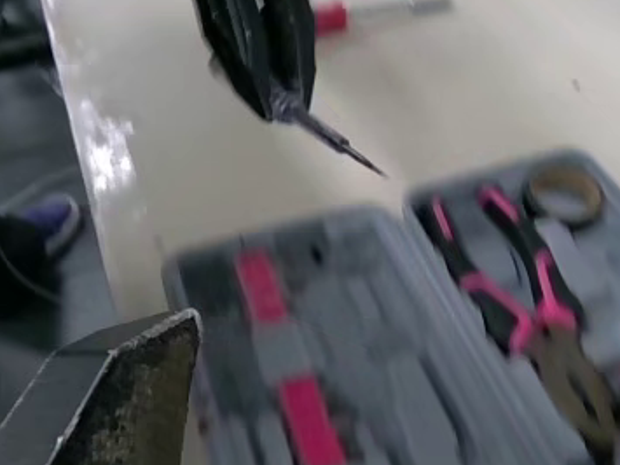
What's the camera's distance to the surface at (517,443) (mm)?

264 mm

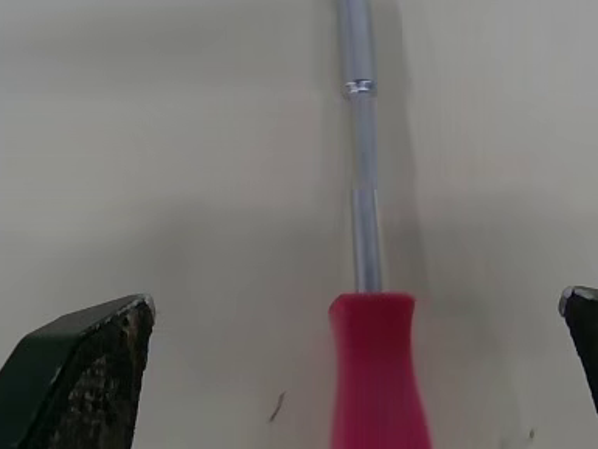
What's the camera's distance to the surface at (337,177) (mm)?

147 mm

